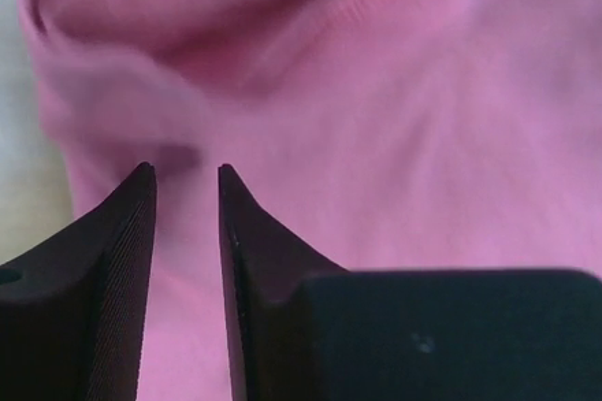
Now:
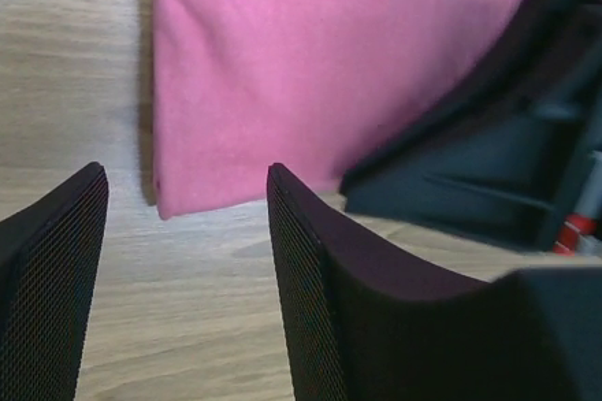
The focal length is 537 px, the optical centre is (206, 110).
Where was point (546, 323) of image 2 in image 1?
on the gripper
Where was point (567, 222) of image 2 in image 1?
out of view
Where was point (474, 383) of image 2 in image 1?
on the gripper
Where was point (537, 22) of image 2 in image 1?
moved
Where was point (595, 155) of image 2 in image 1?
out of view
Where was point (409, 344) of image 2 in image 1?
on the gripper
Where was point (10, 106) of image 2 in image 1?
out of view
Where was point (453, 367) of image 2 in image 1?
on the gripper
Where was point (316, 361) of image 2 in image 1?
on the gripper
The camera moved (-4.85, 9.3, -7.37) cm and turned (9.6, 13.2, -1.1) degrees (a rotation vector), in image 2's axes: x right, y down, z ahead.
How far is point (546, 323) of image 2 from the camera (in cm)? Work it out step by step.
In image 1: it moves with the camera, so can't triangulate
Depth by eye ≈ 3.2 cm
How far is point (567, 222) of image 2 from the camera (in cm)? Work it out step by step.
In image 1: out of view, so can't triangulate
Depth by eye ≈ 21.3 cm
